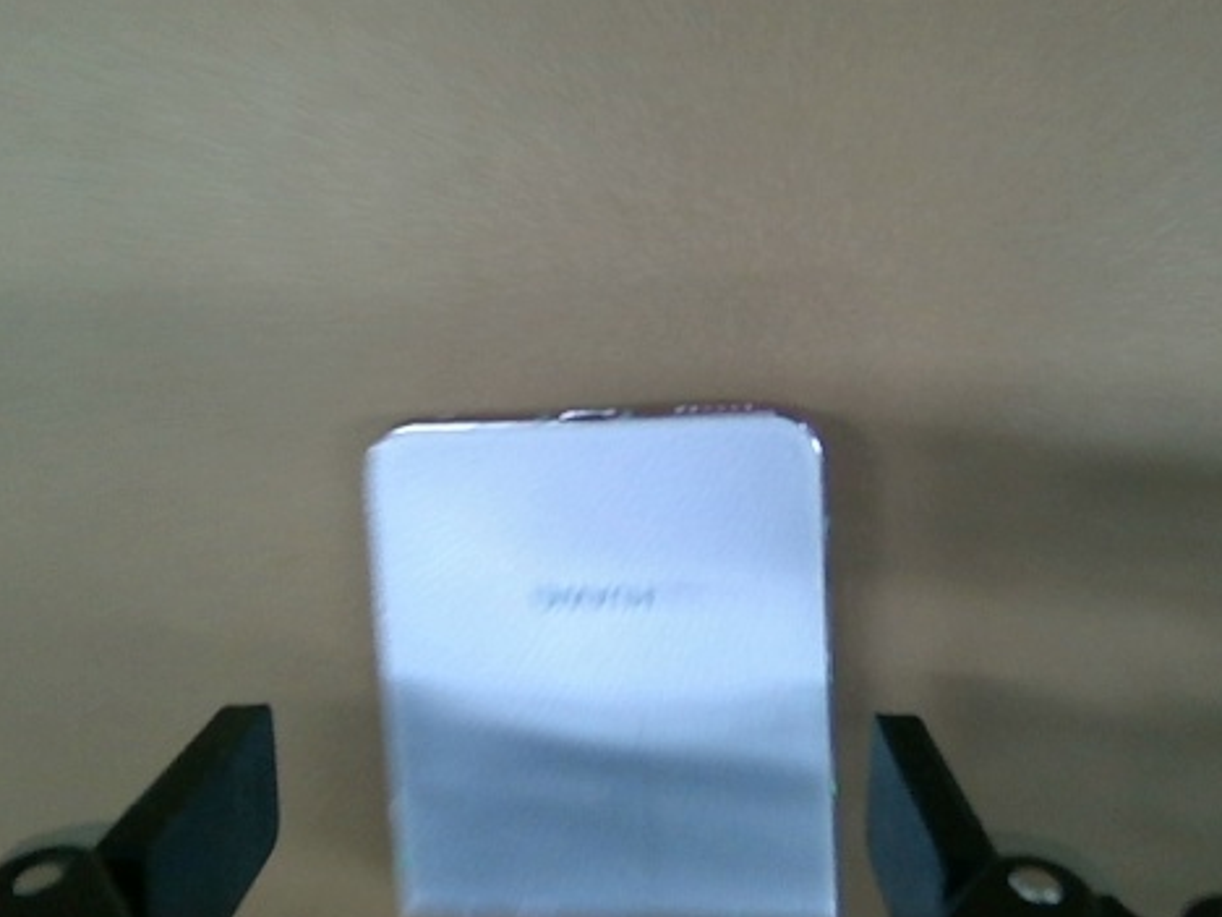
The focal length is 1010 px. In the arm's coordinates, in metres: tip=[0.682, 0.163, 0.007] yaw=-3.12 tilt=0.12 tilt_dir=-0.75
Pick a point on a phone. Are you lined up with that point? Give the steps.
Phone: at (599, 667)
Going straight down, the gripper lands at: (586, 726)
Error right in the image ≈ 0.003 m
Error up in the image ≈ 0.011 m
Image right, in the arm's axes = (cos(yaw), sin(yaw)) = (cos(-3.12), sin(-3.12)) = (-1.000, -0.022)
Image up, in the arm's axes = (-sin(yaw), cos(yaw)) = (0.022, -1.000)
Move = error right × image right + error up × image up = 0.003 × (-1.000, -0.022) + 0.011 × (0.022, -1.000) = (-0.003, -0.011) m
Goal = tip + move = (0.682, 0.163) + (-0.003, -0.011) = (0.679, 0.152) m
Length of the move = √((-0.003)² + (-0.011)²) = 0.011 m
Lined up (within 0.02 m)? 0.011 < 0.02, so yes
